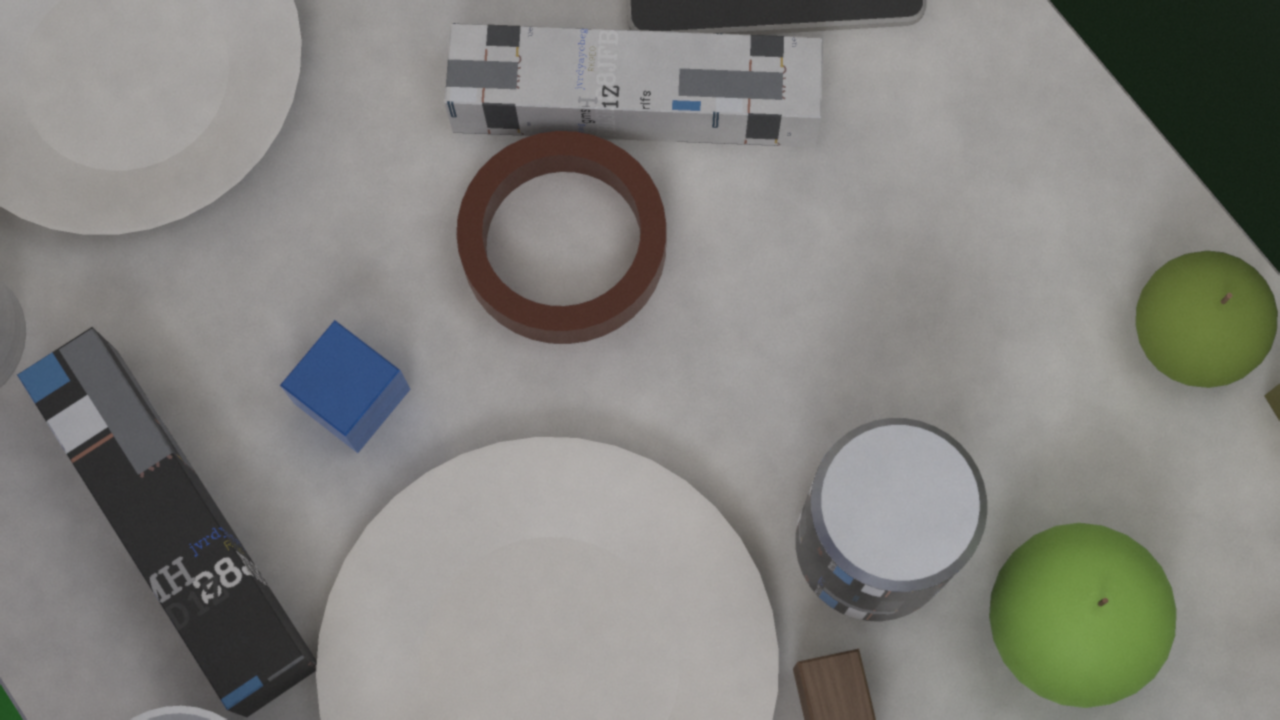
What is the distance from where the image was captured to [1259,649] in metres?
0.91

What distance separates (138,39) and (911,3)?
389 millimetres

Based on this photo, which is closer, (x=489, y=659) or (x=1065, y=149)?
(x=489, y=659)

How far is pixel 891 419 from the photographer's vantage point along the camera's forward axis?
834mm

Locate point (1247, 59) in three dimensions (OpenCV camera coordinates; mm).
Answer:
(377, -187, 1222)

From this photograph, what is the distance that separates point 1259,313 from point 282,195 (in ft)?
1.54

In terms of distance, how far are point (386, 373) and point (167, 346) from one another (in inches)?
4.80

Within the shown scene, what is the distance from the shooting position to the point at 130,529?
88.8 cm

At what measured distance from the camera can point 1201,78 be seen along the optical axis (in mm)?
1289

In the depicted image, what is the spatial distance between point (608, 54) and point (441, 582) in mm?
264

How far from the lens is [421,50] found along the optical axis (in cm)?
99.3

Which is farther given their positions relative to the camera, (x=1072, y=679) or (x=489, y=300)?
(x=489, y=300)

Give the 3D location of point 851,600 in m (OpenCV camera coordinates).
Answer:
(0.093, 0.106, 0.869)

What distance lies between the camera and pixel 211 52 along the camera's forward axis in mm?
990

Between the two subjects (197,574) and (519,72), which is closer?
(197,574)

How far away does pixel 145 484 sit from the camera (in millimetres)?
893

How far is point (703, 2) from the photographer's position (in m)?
0.99
